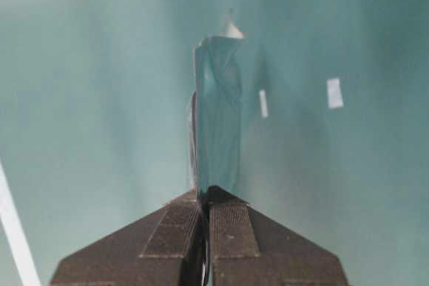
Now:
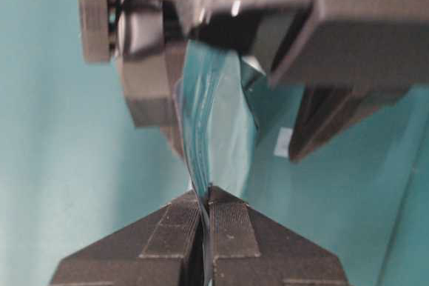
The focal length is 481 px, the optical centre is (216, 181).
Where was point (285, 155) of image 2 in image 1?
[339, 105]
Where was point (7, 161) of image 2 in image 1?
[110, 185]
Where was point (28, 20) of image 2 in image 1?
[92, 67]
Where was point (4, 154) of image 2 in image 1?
[106, 181]
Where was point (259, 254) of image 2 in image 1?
on the gripper
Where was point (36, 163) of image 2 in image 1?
[133, 180]
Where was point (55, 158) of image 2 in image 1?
[146, 171]
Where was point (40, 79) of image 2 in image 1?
[114, 111]
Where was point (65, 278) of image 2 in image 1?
on the gripper
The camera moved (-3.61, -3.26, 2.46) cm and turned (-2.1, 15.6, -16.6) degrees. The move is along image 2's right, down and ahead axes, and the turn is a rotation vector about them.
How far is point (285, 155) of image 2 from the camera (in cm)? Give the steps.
In image 1: (339, 105)
Lens distortion: small
With the camera's turn undone = (339, 105) rotated by (2.1, -15.6, 16.6) degrees = (226, 109)
Shift in x = 226 - 285 = -59 px
Pixels from centre = 226 - 216 = 10 px
Depth = (focal length * move right - pixels from centre * move ahead) / shift = (481 * (-3.61) - 10 * 2.46) / (-59) = (-1736.41 - 24.6) / (-59) = -1761.01 / (-59) = 29.8 cm
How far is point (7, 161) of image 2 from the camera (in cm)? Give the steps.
In image 1: (110, 185)
Lens distortion: small
With the camera's turn undone = (110, 185) rotated by (2.1, -15.6, 16.6) degrees = (-32, 113)
Shift in y = 113 - 161 = -48 px
Pixels from centre = 113 - 181 = -68 px
Depth = (focal length * move down - pixels from centre * move ahead) / shift = (481 * (-3.26) - (-68) * 2.46) / (-48) = (-1568.06 - (-167.28)) / (-48) = -1400.78 / (-48) = 29.2 cm
